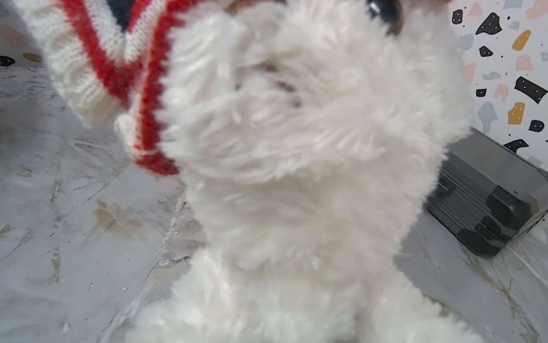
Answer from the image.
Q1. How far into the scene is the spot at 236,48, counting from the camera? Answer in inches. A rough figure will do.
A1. 2 inches

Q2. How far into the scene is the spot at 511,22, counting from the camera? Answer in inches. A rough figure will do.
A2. 19 inches

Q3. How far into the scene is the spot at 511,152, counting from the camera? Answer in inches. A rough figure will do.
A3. 18 inches

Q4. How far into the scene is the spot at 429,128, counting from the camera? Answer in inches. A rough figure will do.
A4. 3 inches

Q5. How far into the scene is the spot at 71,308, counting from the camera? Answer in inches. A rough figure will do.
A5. 10 inches

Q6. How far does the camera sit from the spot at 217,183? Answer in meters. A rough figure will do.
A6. 0.07 meters

